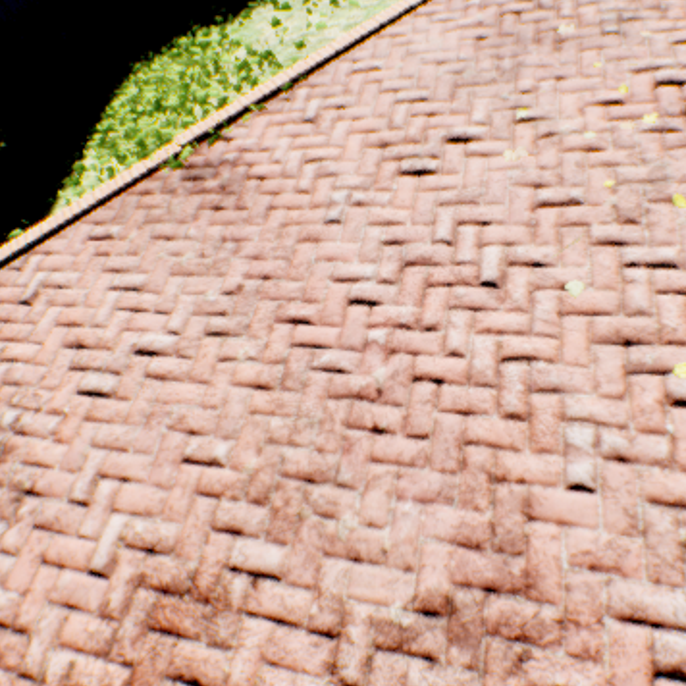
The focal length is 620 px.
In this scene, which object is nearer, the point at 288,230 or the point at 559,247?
the point at 559,247

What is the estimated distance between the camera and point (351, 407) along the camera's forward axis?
350cm

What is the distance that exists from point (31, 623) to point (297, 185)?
10.5ft

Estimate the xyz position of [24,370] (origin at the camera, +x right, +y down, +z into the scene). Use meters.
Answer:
(-2.21, 0.17, 4.67)

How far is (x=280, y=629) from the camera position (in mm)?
2990

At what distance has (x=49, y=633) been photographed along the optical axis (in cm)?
344

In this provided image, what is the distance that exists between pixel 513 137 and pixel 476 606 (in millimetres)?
3092

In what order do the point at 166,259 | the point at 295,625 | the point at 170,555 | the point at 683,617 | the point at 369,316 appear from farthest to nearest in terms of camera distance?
the point at 166,259
the point at 369,316
the point at 170,555
the point at 295,625
the point at 683,617

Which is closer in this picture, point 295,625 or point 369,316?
point 295,625

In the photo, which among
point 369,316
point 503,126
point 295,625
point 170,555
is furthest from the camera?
point 503,126

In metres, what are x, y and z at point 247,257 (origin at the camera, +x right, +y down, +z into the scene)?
(-0.66, -0.63, 4.51)

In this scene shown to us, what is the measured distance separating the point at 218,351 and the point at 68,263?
1929 mm

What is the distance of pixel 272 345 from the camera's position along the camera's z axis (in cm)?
396

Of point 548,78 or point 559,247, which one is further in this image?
point 548,78

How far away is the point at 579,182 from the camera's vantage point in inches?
149

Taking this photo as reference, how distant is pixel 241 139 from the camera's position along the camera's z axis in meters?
5.40

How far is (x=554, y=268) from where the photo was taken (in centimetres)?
350

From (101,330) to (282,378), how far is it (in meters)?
1.61

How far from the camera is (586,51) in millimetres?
4469

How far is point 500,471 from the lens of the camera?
117 inches

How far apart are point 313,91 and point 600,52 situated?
2461 millimetres

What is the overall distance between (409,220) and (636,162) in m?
1.53

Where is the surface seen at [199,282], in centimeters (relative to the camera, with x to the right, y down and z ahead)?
(-100, -45, 454)
